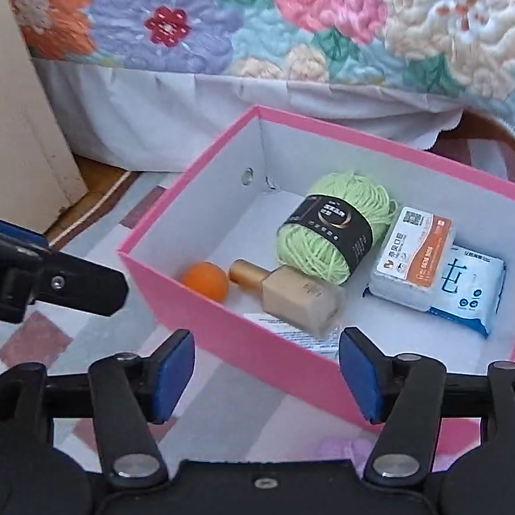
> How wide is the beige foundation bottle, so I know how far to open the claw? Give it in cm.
4.0
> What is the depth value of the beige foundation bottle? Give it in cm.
33.4
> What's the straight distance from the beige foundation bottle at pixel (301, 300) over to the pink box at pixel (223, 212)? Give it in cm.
13.3
